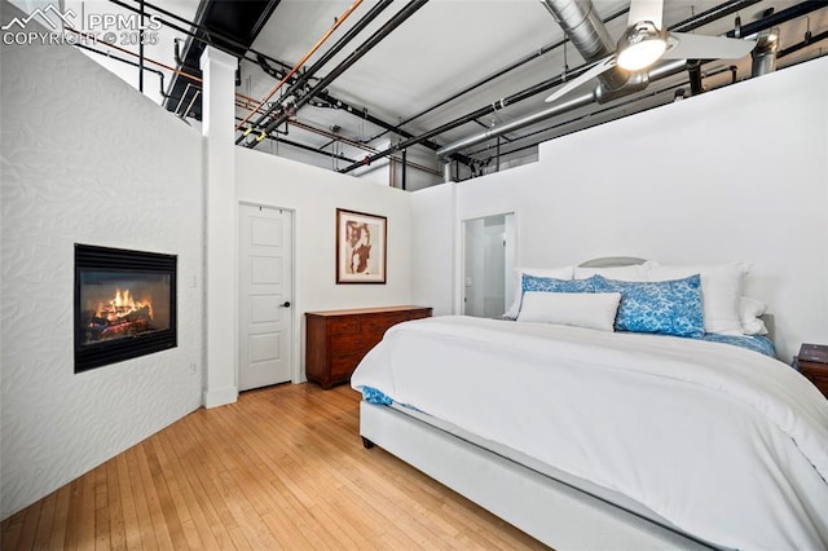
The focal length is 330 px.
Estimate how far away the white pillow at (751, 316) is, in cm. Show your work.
Endpoints: (750, 298), (755, 335)
Actual size ≈ 26.6 cm
Size in the image = √((755 - 750)² + (335 - 298)²) = 37 px
Depth = focal length × actual size / size in the image = 330 × 26.6 / 37 = 237.2 cm
